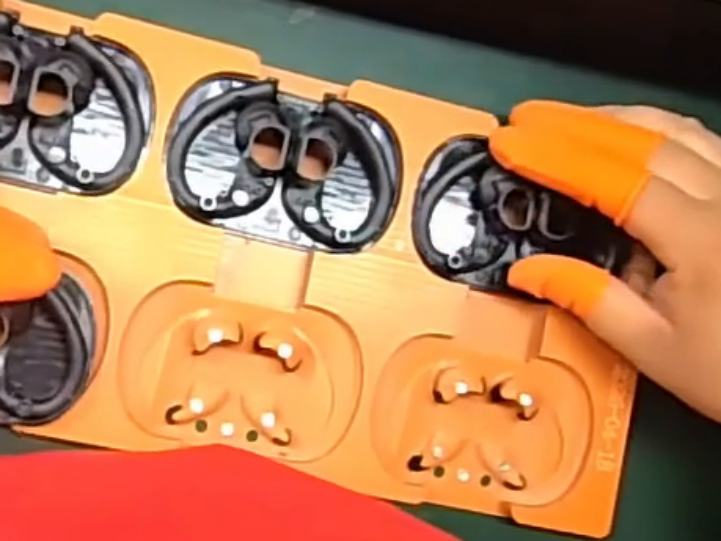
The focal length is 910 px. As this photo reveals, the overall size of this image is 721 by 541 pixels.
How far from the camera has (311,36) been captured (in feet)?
1.229

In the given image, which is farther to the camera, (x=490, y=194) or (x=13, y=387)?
(x=490, y=194)

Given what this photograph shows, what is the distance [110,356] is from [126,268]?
0.033 m

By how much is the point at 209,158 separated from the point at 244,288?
5.1 cm

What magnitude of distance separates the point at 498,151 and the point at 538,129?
0.019 m

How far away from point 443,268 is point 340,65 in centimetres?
9.5

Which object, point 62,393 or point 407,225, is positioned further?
point 407,225

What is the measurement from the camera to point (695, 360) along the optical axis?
32.6 centimetres

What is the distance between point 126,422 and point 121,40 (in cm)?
14.1

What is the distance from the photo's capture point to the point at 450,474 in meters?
0.368

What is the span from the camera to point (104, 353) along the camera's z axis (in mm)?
327

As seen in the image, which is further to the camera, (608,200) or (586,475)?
(586,475)

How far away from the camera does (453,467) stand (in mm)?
369

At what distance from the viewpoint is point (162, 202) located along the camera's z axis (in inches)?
13.10

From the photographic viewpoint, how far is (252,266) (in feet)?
1.154

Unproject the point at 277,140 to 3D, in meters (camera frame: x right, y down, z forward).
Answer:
(-0.031, -0.048, 0.342)

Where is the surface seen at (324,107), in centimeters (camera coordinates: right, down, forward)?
(-1.4, -6.2, 35.2)

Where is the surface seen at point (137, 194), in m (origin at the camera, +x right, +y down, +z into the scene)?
(-0.082, -0.028, 0.331)

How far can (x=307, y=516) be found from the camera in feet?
0.925

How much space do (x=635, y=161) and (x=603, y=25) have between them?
0.087m

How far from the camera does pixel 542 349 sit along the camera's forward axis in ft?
1.226
